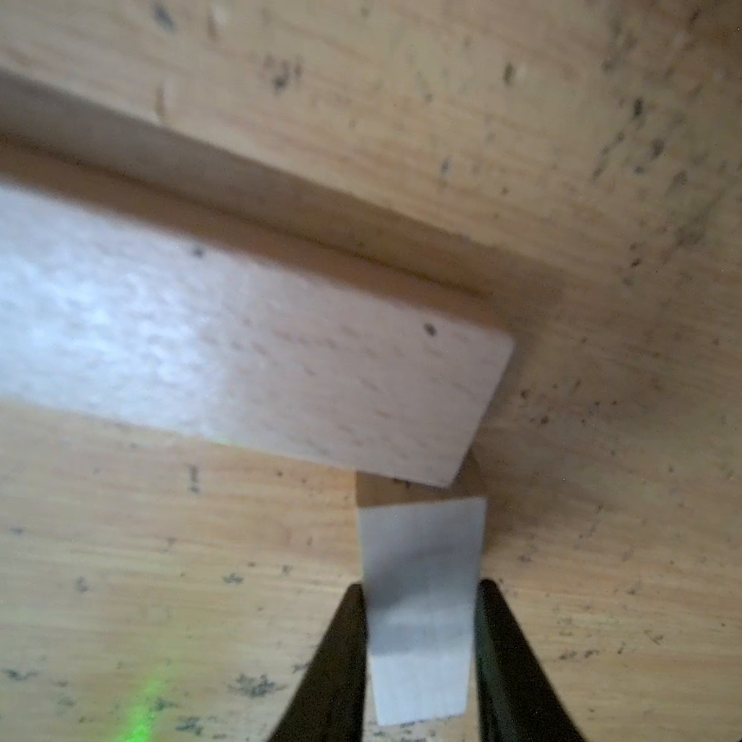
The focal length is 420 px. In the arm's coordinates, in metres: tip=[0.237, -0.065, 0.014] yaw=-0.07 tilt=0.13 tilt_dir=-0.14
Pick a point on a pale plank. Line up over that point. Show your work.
Pale plank: pixel (420, 547)
Spot straight below the gripper: (408, 606)
Gap right in the image: about 0.001 m
Gap up in the image: about 0.024 m
Image right, in the arm's axes = (cos(yaw), sin(yaw)) = (cos(-0.07), sin(-0.07)) = (0.998, -0.070)
Image up, in the arm's axes = (-sin(yaw), cos(yaw)) = (0.070, 0.998)
Move = gap right * image right + gap up * image up = 0.001 * (0.998, -0.070) + 0.024 * (0.070, 0.998) = (0.003, 0.024) m
New position = tip + move = (0.237, -0.065) + (0.003, 0.024) = (0.240, -0.041) m
Distance to move = sqrt(0.003^2 + 0.024^2) = 0.024 m
Lined up already (within 0.02 m)? 0.024 >= 0.02, so no
